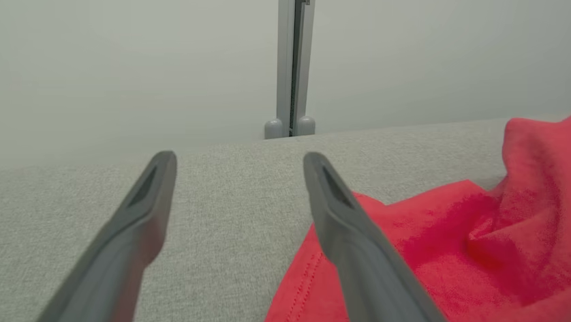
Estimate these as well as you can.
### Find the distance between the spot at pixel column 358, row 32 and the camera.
Maybe 649 mm.

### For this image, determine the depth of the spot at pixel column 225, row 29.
595 mm or so.

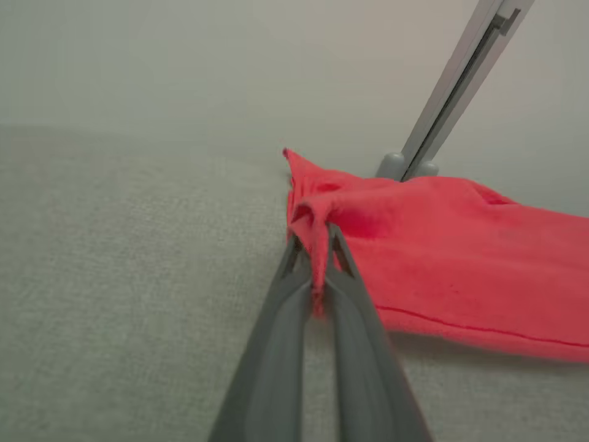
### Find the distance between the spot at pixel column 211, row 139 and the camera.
Maybe 624 mm.

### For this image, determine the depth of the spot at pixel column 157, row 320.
175 mm or so.

